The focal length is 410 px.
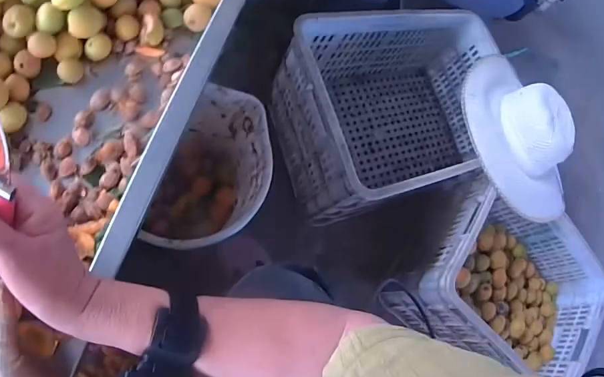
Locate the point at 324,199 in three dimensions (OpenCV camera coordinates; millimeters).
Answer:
(43, 21, 802)

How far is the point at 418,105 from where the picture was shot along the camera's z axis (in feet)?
3.65

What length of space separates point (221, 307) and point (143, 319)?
0.06 m

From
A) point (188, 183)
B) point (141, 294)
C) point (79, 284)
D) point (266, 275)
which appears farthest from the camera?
point (188, 183)

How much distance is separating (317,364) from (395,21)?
76.7cm

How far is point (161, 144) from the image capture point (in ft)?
1.30

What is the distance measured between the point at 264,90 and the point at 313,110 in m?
0.25

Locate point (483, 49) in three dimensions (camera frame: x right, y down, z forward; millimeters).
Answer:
(482, -336, 941)

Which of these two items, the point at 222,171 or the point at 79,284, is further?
the point at 222,171

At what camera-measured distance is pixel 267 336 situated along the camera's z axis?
0.28 meters

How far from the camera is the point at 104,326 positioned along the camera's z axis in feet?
0.79

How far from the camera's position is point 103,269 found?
345 millimetres

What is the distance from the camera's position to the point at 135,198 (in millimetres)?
376

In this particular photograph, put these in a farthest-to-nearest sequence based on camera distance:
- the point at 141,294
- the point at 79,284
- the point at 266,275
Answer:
the point at 266,275 → the point at 141,294 → the point at 79,284

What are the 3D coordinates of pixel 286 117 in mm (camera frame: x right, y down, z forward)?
(-33, -156, 894)

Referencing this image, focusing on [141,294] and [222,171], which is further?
[222,171]

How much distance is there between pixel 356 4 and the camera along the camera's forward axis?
2.940 ft

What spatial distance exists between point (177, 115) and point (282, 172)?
1.803ft

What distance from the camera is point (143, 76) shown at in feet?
1.50

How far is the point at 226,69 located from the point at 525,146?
0.75 m

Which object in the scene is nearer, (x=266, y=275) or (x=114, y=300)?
(x=114, y=300)

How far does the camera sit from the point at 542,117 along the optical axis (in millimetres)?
749

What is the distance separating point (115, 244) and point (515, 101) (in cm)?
81.9
